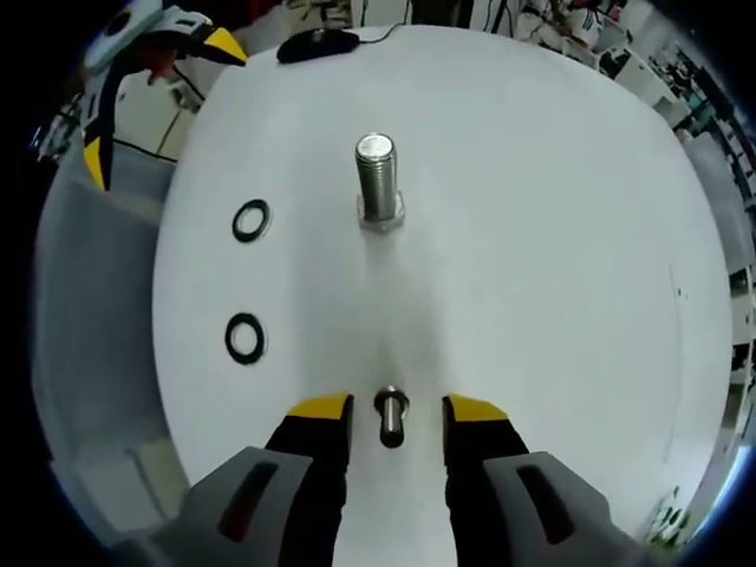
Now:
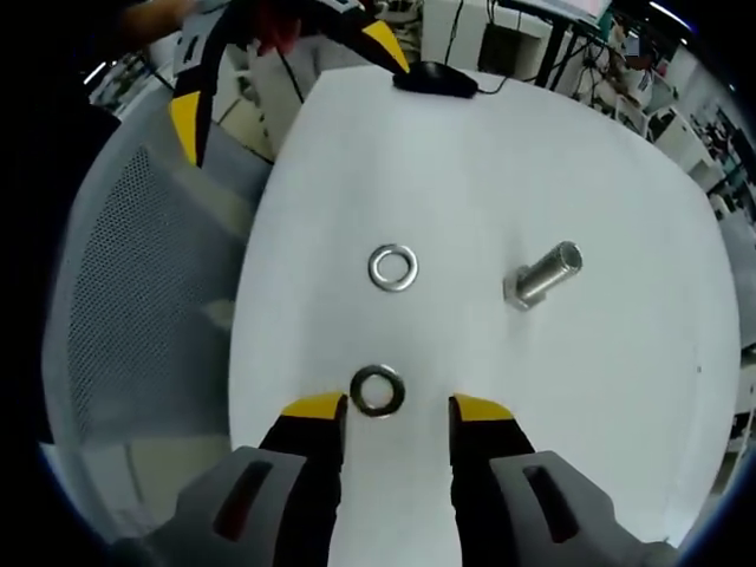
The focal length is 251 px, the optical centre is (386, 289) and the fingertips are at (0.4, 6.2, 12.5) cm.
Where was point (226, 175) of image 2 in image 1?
[141, 186]
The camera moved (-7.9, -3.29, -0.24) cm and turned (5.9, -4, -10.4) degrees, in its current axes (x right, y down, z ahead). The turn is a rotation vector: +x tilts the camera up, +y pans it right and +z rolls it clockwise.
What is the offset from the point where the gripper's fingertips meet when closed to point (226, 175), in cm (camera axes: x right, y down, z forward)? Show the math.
Same point in image 1: (141, 186)
Lens distortion: too large to triangulate
Depth by eye ≈ 17.7 cm
Right of the camera ≈ -14.6 cm
Down from the camera ≈ -10.4 cm
Offset = (right, down, depth) - fingertips = (-14.6, -10.4, 17.7) - (0.4, 6.2, 12.5) = (-15.0, -16.6, 5.2) cm
Between the fingers? no
